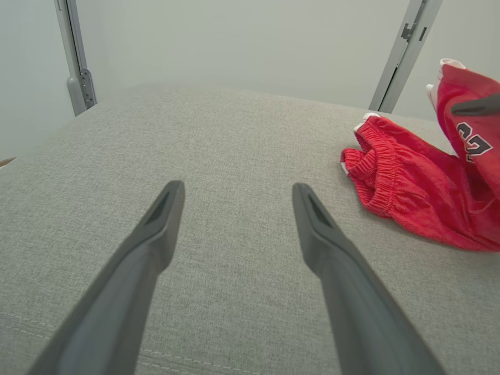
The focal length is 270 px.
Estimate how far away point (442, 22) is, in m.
0.687
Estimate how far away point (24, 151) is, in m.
0.691
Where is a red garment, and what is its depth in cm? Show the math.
Pixel: (462, 199)
Opposite edges: (441, 241), (490, 79)
Size in the image = √((490 - 441)² + (241 - 79)²) = 169 px
True size ≈ 13.9 cm
Distance from the camera = focal length · true size / size in the image = 270 · 13.9 / 169 = 22.2 cm
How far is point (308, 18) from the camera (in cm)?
74.3
